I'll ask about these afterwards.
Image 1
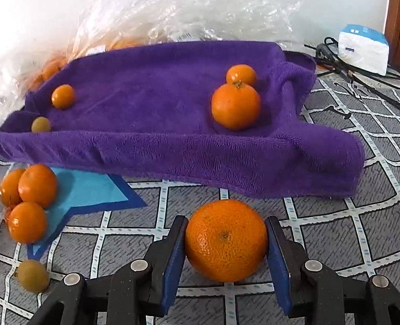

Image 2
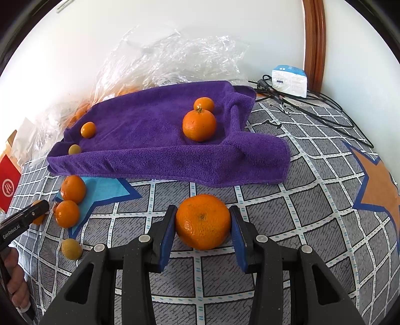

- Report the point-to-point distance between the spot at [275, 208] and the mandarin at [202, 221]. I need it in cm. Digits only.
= 6.8
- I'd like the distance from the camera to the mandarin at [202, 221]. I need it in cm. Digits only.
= 9.4
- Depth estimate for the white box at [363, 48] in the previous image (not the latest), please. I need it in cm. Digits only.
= 25.8
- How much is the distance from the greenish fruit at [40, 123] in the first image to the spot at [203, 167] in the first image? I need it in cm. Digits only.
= 20.2
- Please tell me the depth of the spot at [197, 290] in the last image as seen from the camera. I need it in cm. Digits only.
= 8.6
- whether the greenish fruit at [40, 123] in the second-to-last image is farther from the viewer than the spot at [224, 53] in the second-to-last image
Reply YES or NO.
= NO
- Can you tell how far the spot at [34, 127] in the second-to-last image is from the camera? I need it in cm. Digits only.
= 21.1
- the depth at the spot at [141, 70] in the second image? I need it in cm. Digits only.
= 33.3
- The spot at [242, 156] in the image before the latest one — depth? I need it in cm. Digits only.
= 13.6
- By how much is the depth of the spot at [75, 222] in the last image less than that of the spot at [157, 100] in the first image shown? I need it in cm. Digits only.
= 12.0
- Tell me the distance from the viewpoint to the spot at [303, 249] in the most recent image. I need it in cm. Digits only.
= 6.1
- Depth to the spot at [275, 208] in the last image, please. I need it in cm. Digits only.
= 12.0
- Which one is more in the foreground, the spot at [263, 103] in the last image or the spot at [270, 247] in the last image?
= spot at [270, 247] in the last image
